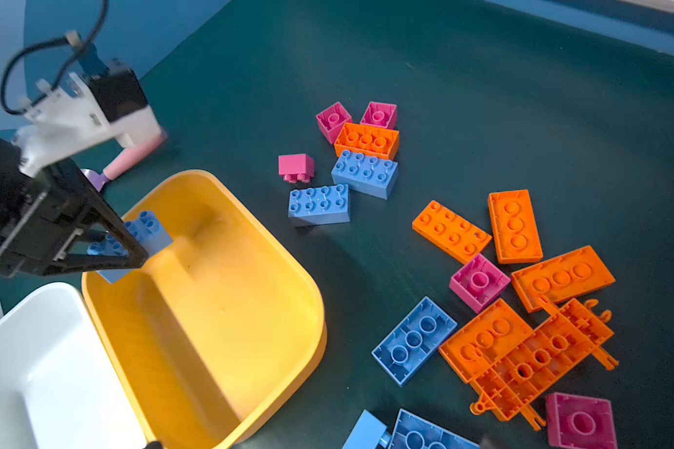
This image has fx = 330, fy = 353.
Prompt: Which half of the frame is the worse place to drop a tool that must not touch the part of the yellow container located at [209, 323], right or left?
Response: left

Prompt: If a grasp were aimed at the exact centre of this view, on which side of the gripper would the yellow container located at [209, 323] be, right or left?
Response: left

